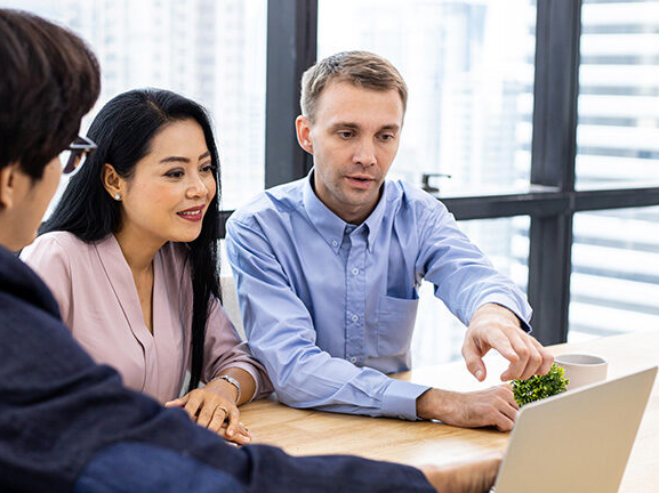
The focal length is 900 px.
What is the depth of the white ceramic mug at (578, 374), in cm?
168.7
